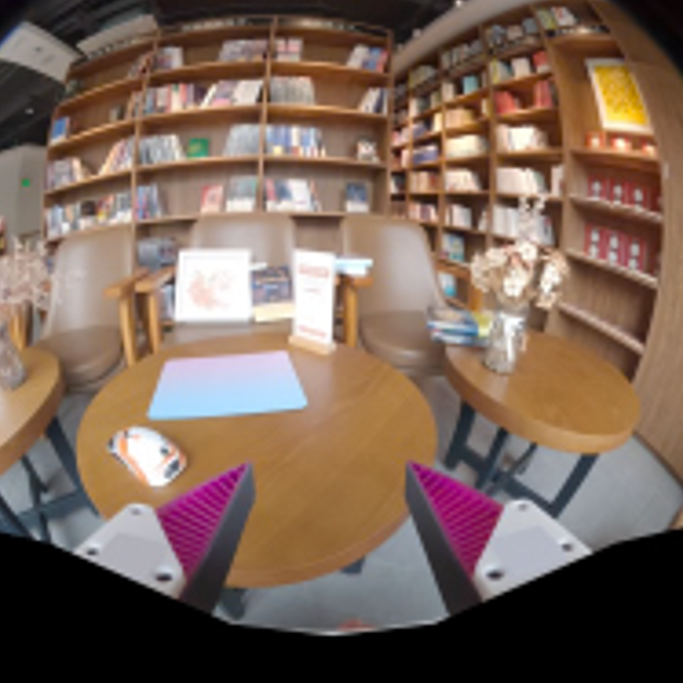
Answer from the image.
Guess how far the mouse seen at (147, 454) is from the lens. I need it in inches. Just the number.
12.3
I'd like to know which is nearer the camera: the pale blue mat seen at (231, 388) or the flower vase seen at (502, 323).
pale blue mat
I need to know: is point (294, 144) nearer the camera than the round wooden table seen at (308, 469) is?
No.
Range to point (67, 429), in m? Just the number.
0.987
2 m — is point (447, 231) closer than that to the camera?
No.
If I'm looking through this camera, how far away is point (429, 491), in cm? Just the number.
12.0
